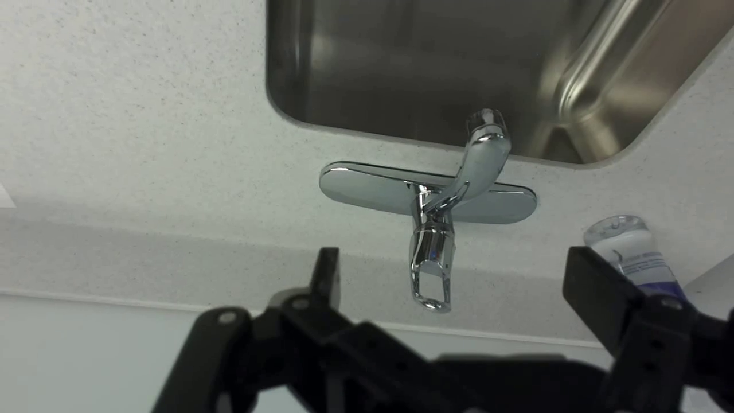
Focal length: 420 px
1. Depth of the point at column 204, row 335 from the viewer (centimetres)?
The camera is 10.1 centimetres from the point at column 204, row 335.
2. Determine whether the point at column 186, row 179 is located at a distance greater than 20 centimetres from the camera.
yes
3. Where along the depth axis is the point at column 574, row 235, counting from the camera (centimetres)?
I'd estimate 55.4 centimetres.
4. The point at column 204, row 335 and the point at column 362, row 73: distance (centimetres)?
That's roughly 47.7 centimetres.
5. The point at column 232, row 226 or the point at column 338, row 280: which one is nearer the camera?
The point at column 338, row 280 is closest.
6. Tell me the distance from the viewpoint to the point at column 362, row 73. (in centimetres)
Its depth is about 53.3 centimetres.
7. In three-dimensional space, how far apart are the point at column 186, row 179 and the point at column 338, row 280 (centimetres)?
Roughly 39.5 centimetres.
8. In this image, is the point at column 414, row 115 over 71 centimetres away from the camera?
no
